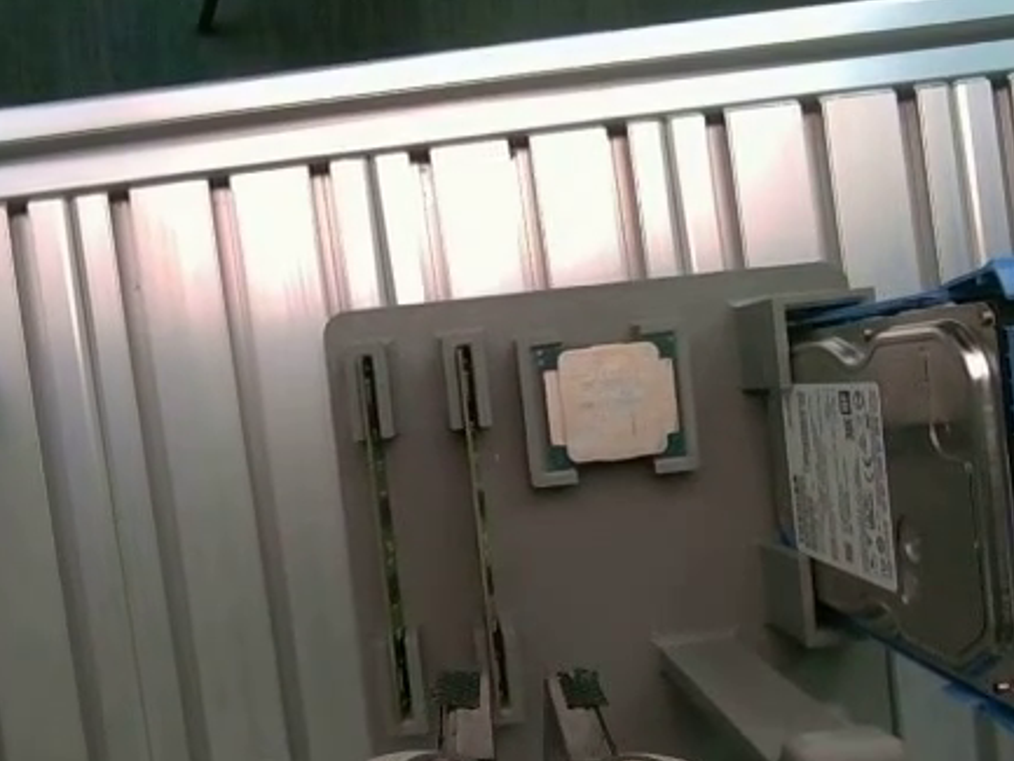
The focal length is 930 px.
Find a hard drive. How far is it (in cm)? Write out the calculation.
Pixel: (937, 528)
Edge pixels: (931, 307), (948, 674)
Apparent size = √((948 - 931)² + (674 - 307)²) = 367 px
Physical size ≈ 9.9 cm
Depth = focal length · physical size / apparent size = 930 · 9.9 / 367 = 25.1 cm
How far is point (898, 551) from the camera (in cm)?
26.5
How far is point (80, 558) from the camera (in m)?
0.364
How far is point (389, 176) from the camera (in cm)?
36.7
